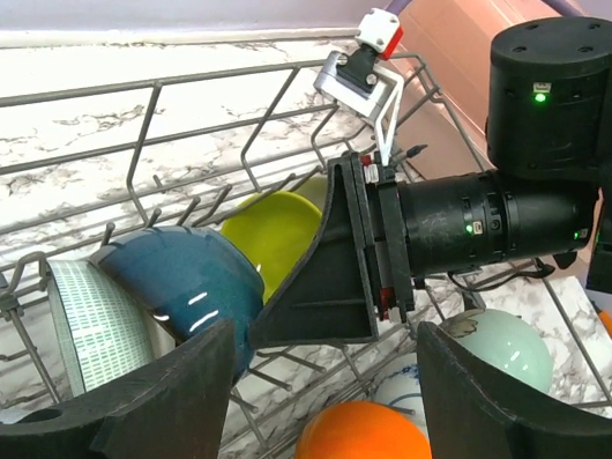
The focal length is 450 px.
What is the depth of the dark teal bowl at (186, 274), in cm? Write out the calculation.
Actual size ≈ 6.6 cm
Opposite edges: (159, 323), (231, 244)
Apparent size = √((231 − 159)² + (323 − 244)²) = 107 px
Distance from the camera = focal length × actual size ÷ apparent size = 450 × 6.6 ÷ 107 = 27.8 cm
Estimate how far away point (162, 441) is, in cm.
9.0
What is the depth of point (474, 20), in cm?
44.4
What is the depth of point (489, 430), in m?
0.075
